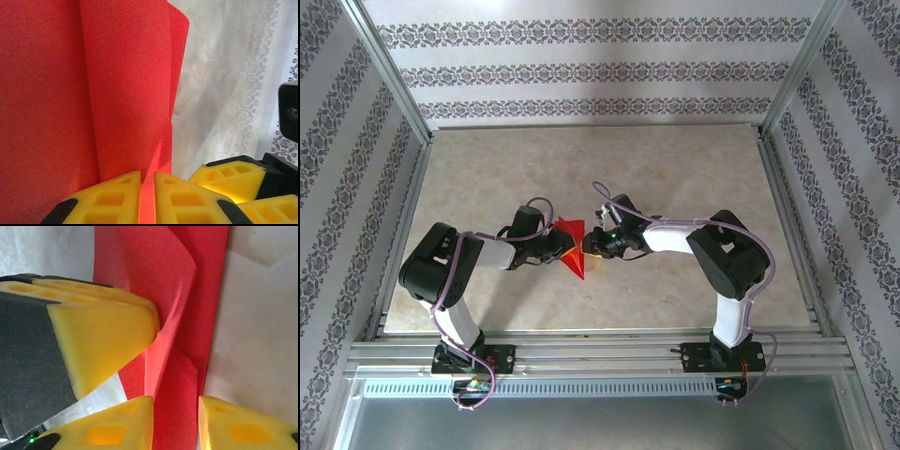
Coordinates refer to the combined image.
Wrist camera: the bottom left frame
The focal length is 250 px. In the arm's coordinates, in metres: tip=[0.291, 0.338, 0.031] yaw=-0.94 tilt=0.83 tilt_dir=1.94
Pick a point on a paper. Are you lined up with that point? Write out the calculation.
Paper: at (162, 243)
Where the gripper would land if lowered straight down: (207, 389)
Gap right in the picture ≈ -0.022 m
Gap up in the picture ≈ 0.061 m
Picture right, in the arm's axes = (cos(yaw), sin(yaw)) = (cos(-0.94), sin(-0.94)) = (0.590, -0.808)
Picture up, in the arm's axes = (-sin(yaw), cos(yaw)) = (0.808, 0.590)
Move = gap right × picture right + gap up × picture up = -0.022 × (0.590, -0.808) + 0.061 × (0.808, 0.590) = (0.036, 0.054) m
Target = tip + move = (0.291, 0.338) + (0.036, 0.054) = (0.327, 0.392) m
Length of the move = √(0.036² + 0.054²) = 0.065 m
Lined up (within 0.02 m)? 0.065 ≥ 0.02, so no
